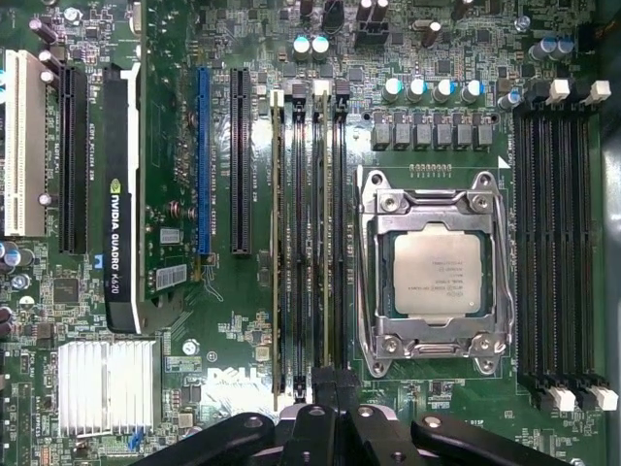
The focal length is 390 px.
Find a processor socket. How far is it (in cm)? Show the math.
Position in the image: (437, 272)
Opposite edges: (438, 224), (438, 316)
Span in pixels = 316 - 224 = 92 px
Physical span ≈ 4.5 cm
Distance = focal length × physical span / span in pixels = 390 × 4.5 / 92 = 19.1 cm
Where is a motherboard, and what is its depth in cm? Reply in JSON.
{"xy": [194, 320], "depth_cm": 19.0}
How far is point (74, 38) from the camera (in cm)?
19.1
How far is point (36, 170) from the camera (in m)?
0.18
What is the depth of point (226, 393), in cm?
19.0
